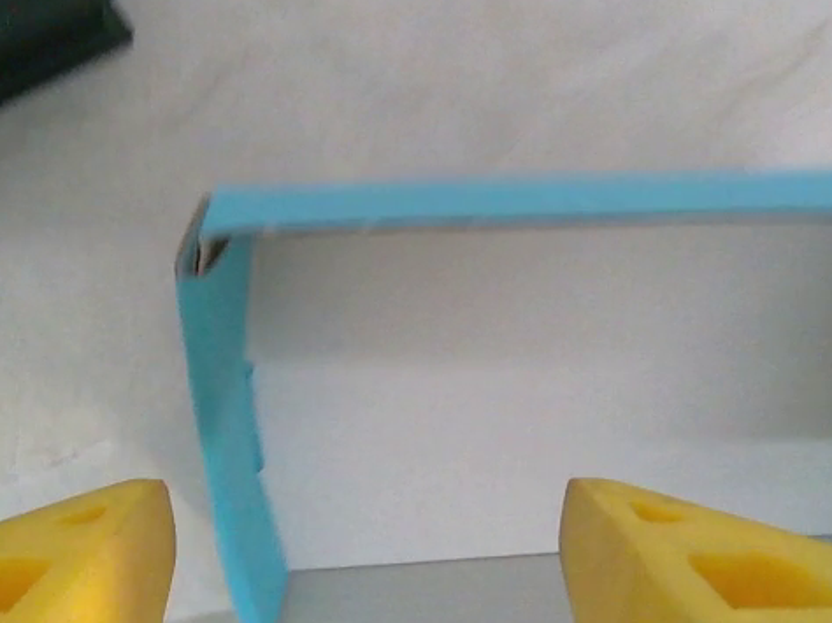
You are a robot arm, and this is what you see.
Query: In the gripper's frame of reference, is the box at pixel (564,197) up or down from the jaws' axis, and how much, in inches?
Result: 1.1 in up.
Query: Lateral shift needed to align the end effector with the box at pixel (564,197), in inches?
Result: 1.4 in to the right.
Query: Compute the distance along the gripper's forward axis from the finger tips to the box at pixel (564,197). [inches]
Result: Approximately 1.9 in.
